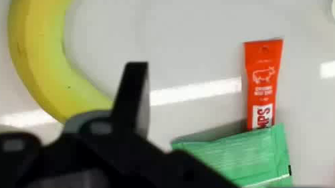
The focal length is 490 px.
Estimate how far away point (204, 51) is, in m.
0.424
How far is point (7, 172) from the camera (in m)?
0.099
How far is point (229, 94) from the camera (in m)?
0.438
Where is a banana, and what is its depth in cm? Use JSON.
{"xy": [32, 39], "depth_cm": 36.4}
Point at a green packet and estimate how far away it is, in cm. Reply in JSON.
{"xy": [244, 158], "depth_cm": 42.7}
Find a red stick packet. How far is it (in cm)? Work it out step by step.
Pixel: (262, 58)
Opposite edges: (263, 40), (264, 127)
Size in the image = √((264 - 263)² + (127 - 40)²) = 87 px
Actual size ≈ 7.7 cm
Distance from the camera = focal length · actual size / size in the image = 490 · 7.7 / 87 = 43.4 cm
